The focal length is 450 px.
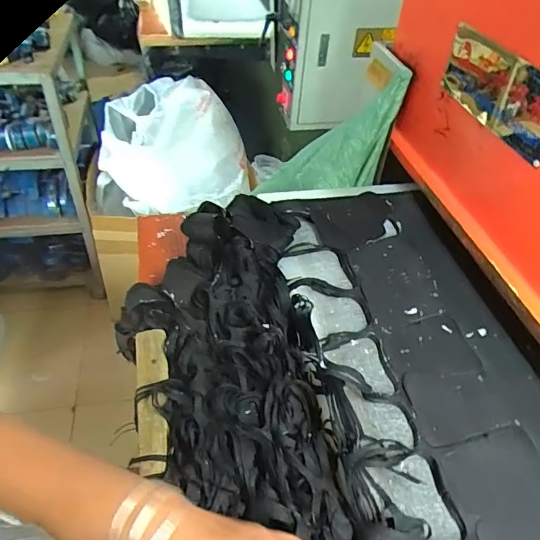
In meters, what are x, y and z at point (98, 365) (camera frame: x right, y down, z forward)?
(-0.668, 0.373, 1.764)

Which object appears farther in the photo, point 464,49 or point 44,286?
point 44,286

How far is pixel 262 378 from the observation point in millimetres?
584

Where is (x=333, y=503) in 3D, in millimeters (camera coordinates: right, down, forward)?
(66, 243, 472)

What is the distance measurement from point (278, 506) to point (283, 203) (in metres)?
0.52

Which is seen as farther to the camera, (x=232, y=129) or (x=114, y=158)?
(x=232, y=129)

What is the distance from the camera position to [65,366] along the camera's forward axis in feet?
5.78

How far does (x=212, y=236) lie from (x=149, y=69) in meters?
2.14

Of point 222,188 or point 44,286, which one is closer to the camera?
point 222,188

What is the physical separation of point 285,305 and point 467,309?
0.29 meters

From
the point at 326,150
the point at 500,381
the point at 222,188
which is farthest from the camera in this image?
the point at 222,188

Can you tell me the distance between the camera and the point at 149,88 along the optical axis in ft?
4.68

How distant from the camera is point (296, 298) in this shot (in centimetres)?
64.0

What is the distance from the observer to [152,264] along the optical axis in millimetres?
735

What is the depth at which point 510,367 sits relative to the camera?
0.62 m

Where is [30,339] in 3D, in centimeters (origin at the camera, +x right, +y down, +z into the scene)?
(-91.6, 26.5, 173.6)

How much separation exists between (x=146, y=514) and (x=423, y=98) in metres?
0.80

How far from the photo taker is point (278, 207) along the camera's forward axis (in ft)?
2.69

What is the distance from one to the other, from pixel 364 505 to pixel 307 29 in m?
1.11

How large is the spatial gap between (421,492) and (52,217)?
1467mm

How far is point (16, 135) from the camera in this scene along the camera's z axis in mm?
1304

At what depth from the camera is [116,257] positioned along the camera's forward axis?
1498 millimetres

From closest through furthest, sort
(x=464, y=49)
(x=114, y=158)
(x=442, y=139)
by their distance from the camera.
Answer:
(x=464, y=49) < (x=442, y=139) < (x=114, y=158)
